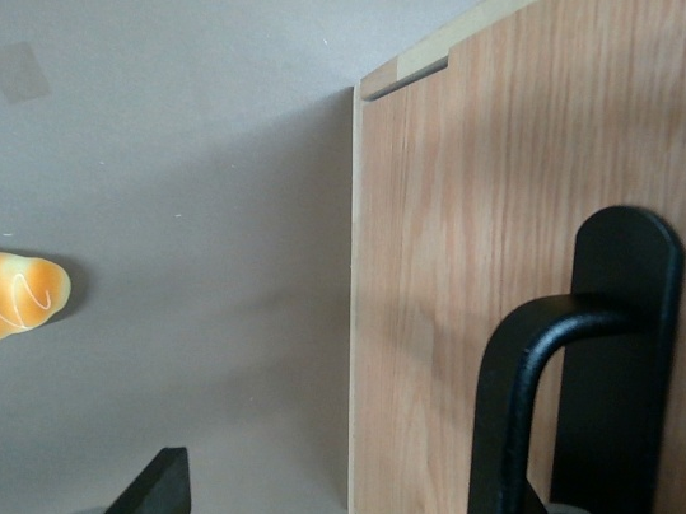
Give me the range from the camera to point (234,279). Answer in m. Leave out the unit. 0.348
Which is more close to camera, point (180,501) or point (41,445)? point (180,501)
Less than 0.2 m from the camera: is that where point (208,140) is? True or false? false
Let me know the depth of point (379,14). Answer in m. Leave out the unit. 0.348
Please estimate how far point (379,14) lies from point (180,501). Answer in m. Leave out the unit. 0.325
